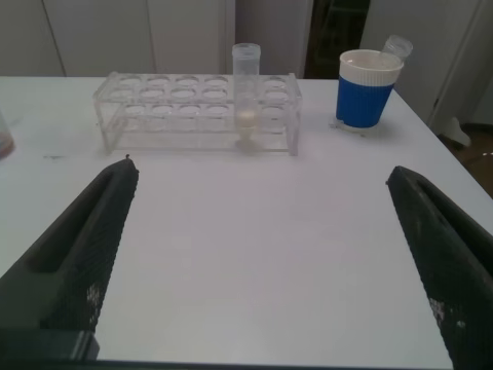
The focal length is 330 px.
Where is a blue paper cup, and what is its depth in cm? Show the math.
Location: (371, 67)
Edge pixels: (366, 128), (372, 51)
Span in the image = √((372 − 366)² + (128 − 51)²) = 77 px
True span ≈ 10.2 cm
Distance = focal length × true span ÷ span in the image = 330 × 10.2 ÷ 77 = 43.7 cm
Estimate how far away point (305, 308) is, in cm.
25.4
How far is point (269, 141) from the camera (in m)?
0.42
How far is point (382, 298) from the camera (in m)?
0.26
